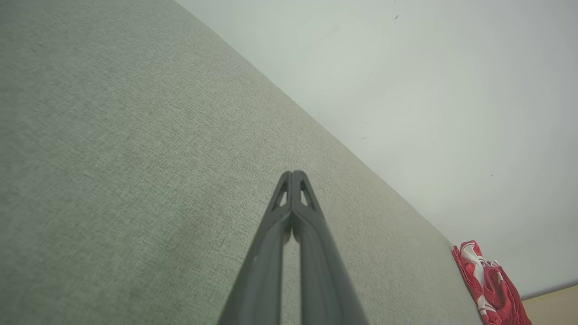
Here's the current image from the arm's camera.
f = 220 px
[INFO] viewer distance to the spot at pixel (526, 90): 52 cm
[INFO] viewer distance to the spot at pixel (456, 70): 52 cm
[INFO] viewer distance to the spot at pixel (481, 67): 50 cm
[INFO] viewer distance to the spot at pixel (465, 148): 63 cm
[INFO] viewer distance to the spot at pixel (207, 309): 13 cm
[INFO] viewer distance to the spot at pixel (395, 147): 65 cm
